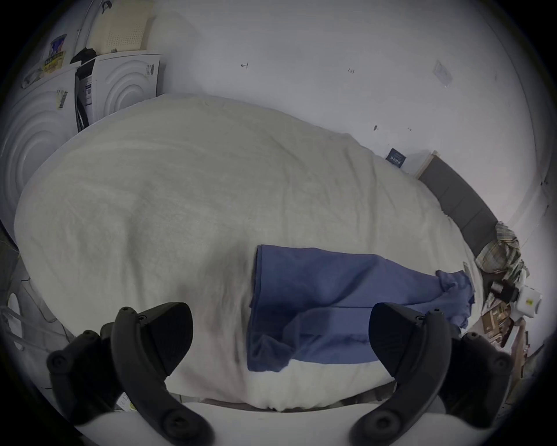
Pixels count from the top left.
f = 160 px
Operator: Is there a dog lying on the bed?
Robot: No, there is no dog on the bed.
Operator: Give me the range from the camera to the surface at (x=363, y=243). Use centimeters. Answer in JSON.
Robot: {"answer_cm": 28.4}
Operator: From this vantage point, how far off is the point at (x=332, y=301)? Use centimeters. Answer in JSON.
Robot: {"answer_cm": 18.6}
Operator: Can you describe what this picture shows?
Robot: A wide-angle view of a bed with a pale cover and a blue garment lying on it, with dark gripper parts in the foreground and white appliances in the background.
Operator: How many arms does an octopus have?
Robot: An octopus has eight arms.
